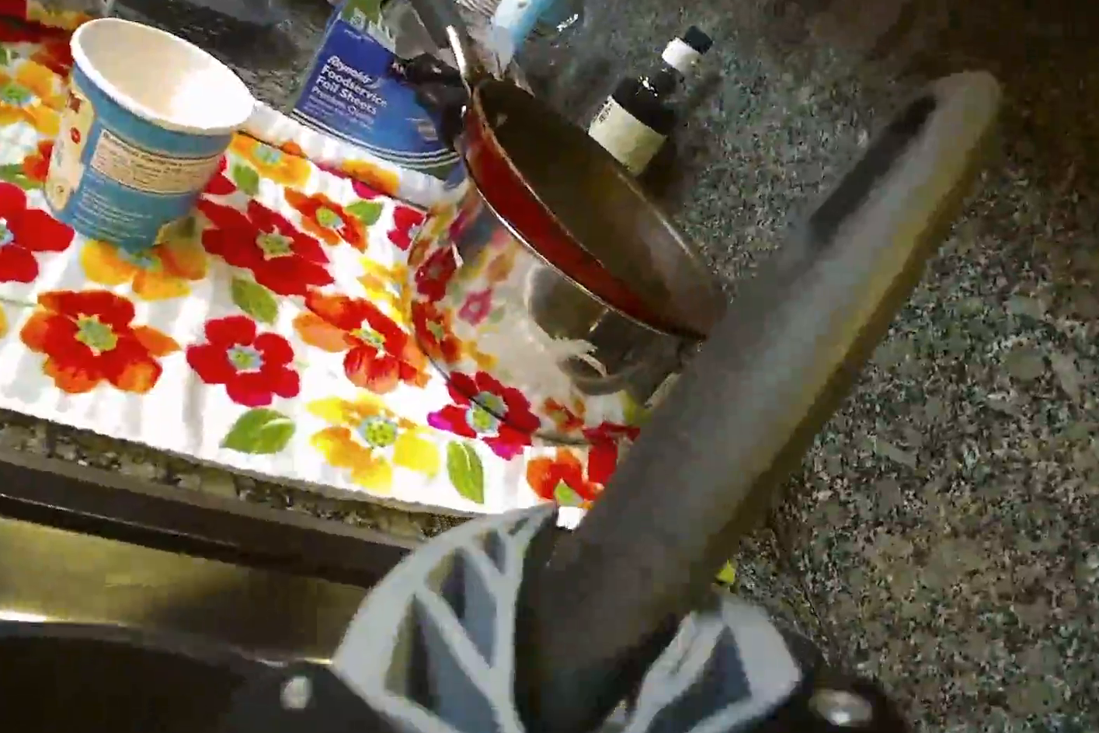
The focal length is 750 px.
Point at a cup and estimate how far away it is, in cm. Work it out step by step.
Position in the image: (167, 134)
Edge pixels: (66, 104), (211, 176)
Span in pixels = √((211 − 66)² + (176 − 104)²) = 162 px
Physical span ≈ 7.3 cm
Depth = focal length × physical span ÷ span in pixels = 750 × 7.3 ÷ 162 = 33.8 cm
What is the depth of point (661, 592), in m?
0.084
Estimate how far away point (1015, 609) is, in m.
0.377
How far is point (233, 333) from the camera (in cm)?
36.1
